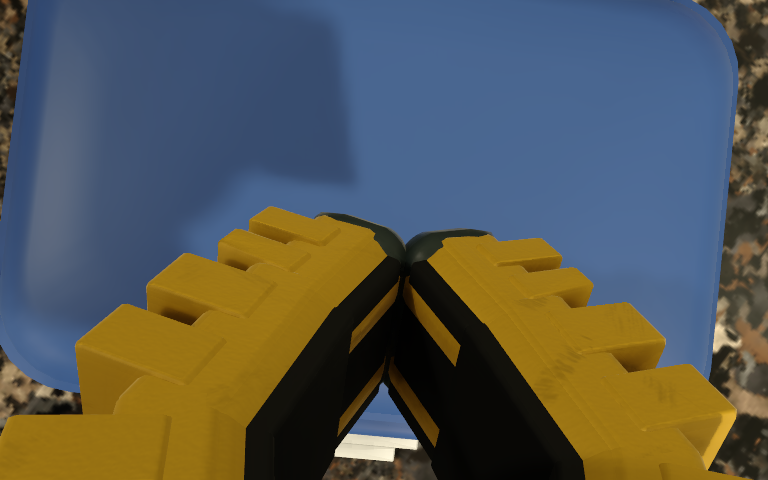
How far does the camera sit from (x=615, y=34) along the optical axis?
0.649 ft

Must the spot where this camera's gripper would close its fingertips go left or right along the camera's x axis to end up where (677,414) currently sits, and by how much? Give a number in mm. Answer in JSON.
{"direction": "right", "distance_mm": 33}

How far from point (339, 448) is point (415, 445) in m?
0.02

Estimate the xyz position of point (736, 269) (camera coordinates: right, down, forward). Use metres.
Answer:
(0.143, 0.012, 0.284)

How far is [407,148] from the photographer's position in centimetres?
19.3

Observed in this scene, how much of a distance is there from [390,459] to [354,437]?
1.3 cm

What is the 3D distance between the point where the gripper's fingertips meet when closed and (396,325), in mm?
1

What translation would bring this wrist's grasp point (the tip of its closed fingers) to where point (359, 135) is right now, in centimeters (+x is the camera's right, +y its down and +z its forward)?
(-0.8, -4.4, 7.5)

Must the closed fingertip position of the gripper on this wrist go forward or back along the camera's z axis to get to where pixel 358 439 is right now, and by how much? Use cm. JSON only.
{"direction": "forward", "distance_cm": 10.1}

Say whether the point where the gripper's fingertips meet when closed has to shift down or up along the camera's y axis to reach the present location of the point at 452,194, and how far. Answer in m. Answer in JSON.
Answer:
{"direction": "up", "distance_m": 0.028}

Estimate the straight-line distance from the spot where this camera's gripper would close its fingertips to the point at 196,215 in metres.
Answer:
0.09

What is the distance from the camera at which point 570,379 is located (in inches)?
3.41

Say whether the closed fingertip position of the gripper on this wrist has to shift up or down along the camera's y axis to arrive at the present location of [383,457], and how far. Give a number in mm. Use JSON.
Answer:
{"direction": "down", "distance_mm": 53}

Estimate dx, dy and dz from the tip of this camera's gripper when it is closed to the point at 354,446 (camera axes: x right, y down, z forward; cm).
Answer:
(-1.1, 5.0, 10.1)

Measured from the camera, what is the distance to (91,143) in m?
0.19

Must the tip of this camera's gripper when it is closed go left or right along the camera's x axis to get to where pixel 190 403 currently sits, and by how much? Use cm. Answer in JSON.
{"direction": "left", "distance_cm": 2.2}

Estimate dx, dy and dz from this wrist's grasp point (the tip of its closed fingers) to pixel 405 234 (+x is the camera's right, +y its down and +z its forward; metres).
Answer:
(0.004, -0.017, 0.075)

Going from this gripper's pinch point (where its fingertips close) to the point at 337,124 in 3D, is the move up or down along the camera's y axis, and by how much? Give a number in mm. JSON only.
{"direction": "up", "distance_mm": 47}

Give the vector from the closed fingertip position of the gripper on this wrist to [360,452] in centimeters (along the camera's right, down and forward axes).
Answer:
(-0.9, 5.1, 10.2)
